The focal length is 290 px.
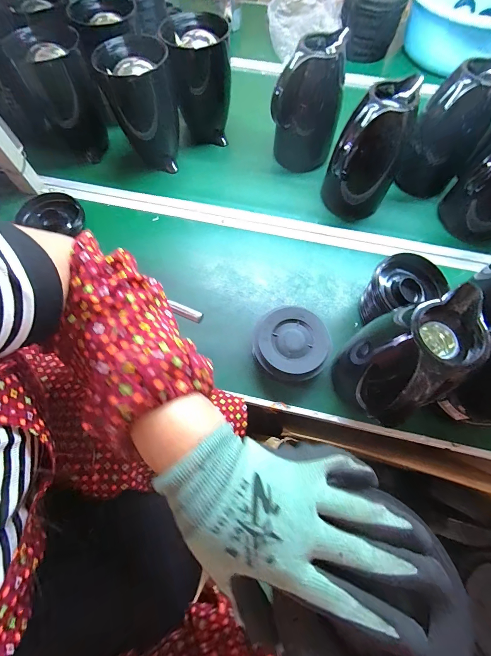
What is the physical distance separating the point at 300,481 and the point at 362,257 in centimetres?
48.2

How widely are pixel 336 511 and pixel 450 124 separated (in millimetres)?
675

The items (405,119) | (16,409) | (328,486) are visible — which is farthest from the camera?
(405,119)

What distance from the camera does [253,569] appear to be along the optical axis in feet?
0.581

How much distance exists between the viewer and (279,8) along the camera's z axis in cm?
84.4

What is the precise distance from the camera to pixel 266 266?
554 mm

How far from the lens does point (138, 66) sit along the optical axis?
51.7cm

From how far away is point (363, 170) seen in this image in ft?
1.785

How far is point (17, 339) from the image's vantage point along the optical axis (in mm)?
220

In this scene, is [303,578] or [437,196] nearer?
[303,578]

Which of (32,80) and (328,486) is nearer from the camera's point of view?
(328,486)

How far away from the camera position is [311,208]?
0.617m

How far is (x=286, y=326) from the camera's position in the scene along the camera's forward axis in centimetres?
46.0

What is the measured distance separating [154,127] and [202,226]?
9.74 inches

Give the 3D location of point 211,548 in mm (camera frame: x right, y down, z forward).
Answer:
(-22, 141, 184)

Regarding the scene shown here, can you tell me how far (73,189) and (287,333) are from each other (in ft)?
1.848

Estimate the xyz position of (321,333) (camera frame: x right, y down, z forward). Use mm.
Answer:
(118, 9, 450)

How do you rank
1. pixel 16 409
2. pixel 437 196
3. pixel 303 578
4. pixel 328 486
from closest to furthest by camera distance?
pixel 303 578 < pixel 328 486 < pixel 16 409 < pixel 437 196

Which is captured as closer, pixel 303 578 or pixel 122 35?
pixel 303 578

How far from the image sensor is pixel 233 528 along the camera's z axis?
0.595 ft

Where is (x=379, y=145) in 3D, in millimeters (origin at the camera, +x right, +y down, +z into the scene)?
(237, -323, 508)

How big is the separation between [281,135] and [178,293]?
437 mm

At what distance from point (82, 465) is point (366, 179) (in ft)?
2.141
